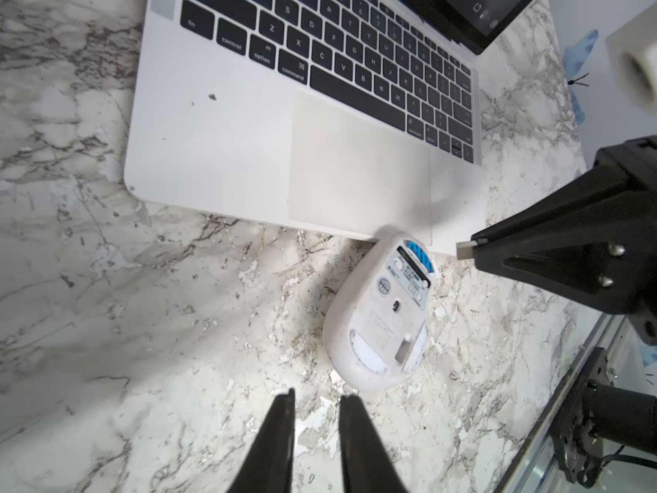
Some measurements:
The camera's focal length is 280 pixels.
### Tell me which of the spot at pixel (450, 154) and the spot at pixel (385, 385) is more distant from the lens.
The spot at pixel (450, 154) is the farther one.

### Where along the depth axis is the spot at pixel (486, 354), counting from the camera, in cm? A rough figure will do.
Looks like 29cm.

### distance from camera to the spot at pixel (374, 285), in cm? A rough figure will do.
That's 17cm.

